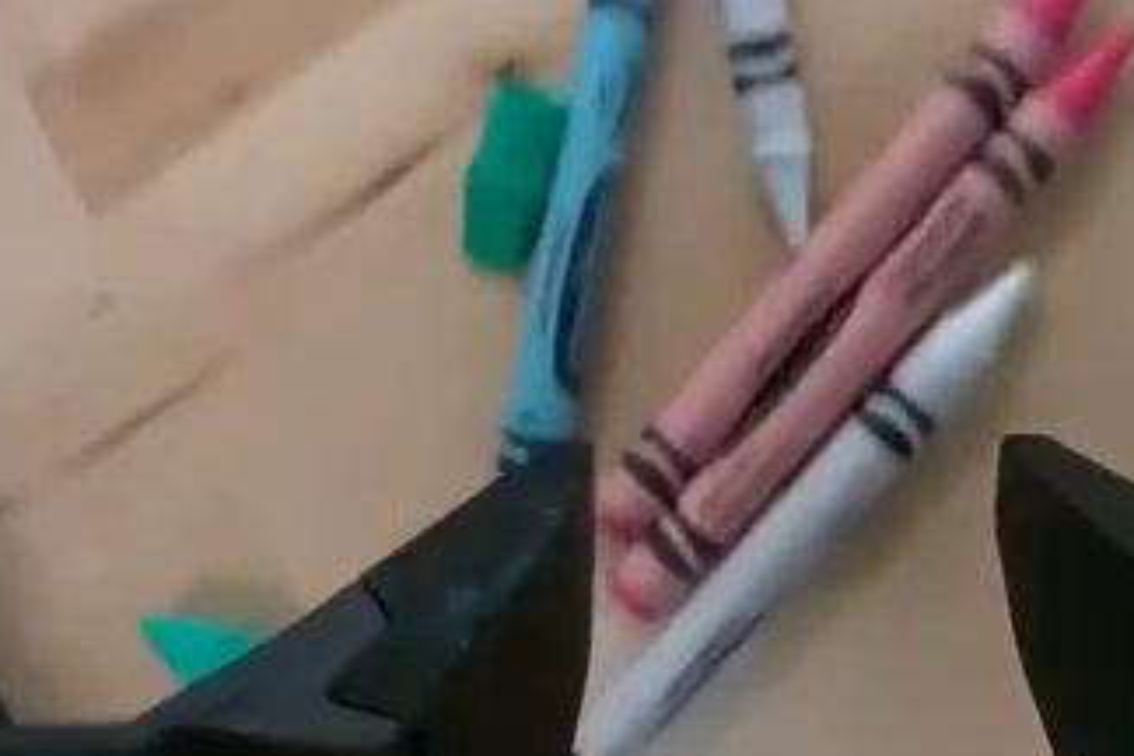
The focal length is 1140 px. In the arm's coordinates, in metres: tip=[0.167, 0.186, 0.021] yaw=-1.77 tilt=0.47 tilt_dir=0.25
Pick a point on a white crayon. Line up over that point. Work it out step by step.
White crayon: pixel (911, 400)
Spot straight below the gripper: (840, 472)
Gap right in the image ≈ 0.008 m
Gap up in the image ≈ 0.009 m
Image right, in the arm's axes = (cos(yaw), sin(yaw)) = (cos(-1.77), sin(-1.77)) = (-0.198, -0.980)
Image up, in the arm's axes = (-sin(yaw), cos(yaw)) = (0.980, -0.198)
Move = gap right × image right + gap up × image up = 0.008 × (-0.198, -0.980) + 0.009 × (0.980, -0.198) = (0.007, -0.010) m
Goal = tip + move = (0.167, 0.186) + (0.007, -0.010) = (0.174, 0.176) m
Length of the move = √(0.007² + (-0.010)²) = 0.012 m
Lined up before the move (within 0.02 m)? 0.012 < 0.02, so yes
